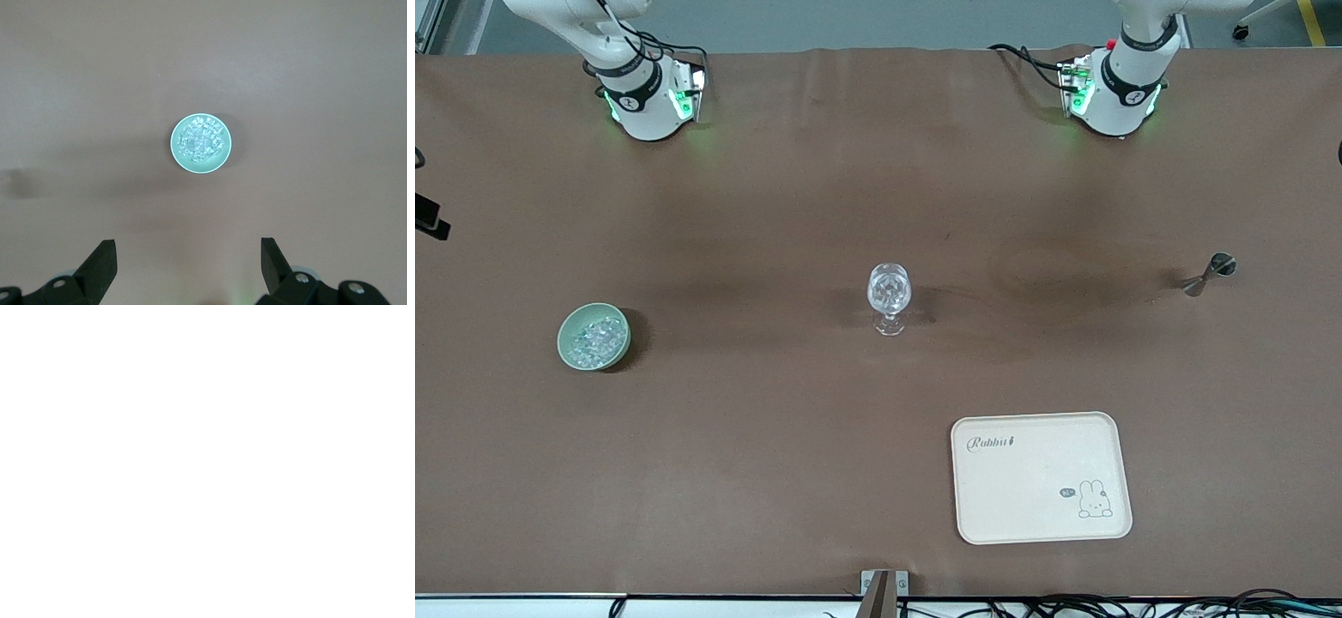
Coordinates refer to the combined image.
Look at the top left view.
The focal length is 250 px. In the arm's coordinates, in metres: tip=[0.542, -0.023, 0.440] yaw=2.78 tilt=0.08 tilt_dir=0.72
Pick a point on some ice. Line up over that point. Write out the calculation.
Ice: pixel (201, 138)
Going straight down, the gripper lands at: (204, 146)
Error right in the picture ≈ -0.009 m
Error up in the picture ≈ 0.018 m
Picture right, in the arm's axes = (cos(yaw), sin(yaw)) = (cos(2.78), sin(2.78)) = (-0.935, 0.354)
Picture up, in the arm's axes = (-sin(yaw), cos(yaw)) = (-0.354, -0.935)
Move = error right * picture right + error up * picture up = -0.009 * (-0.935, 0.354) + 0.018 * (-0.354, -0.935) = (0.002, -0.020) m
Target = tip + move = (0.542, -0.023) + (0.002, -0.020) = (0.544, -0.043) m
Distance to move = sqrt(0.002^2 + (-0.020)^2) = 0.02010 m
Already lined up (within 0.02 m)? 0.02010 >= 0.02, so no
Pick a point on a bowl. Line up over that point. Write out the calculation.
Bowl: pixel (174, 151)
Going straight down, the gripper lands at: (204, 146)
Error right in the picture ≈ -0.069 m
Error up in the picture ≈ -0.009 m
Picture right, in the arm's axes = (cos(yaw), sin(yaw)) = (cos(2.78), sin(2.78)) = (-0.935, 0.354)
Picture up, in the arm's axes = (-sin(yaw), cos(yaw)) = (-0.354, -0.935)
Move = error right * picture right + error up * picture up = -0.069 * (-0.935, 0.354) + (-0.009) * (-0.354, -0.935) = (0.068, -0.016) m
Target = tip + move = (0.542, -0.023) + (0.068, -0.016) = (0.610, -0.039) m
Distance to move = sqrt(0.068^2 + (-0.016)^2) = 0.070 m
Already lined up (within 0.02 m)? 0.070 >= 0.02, so no
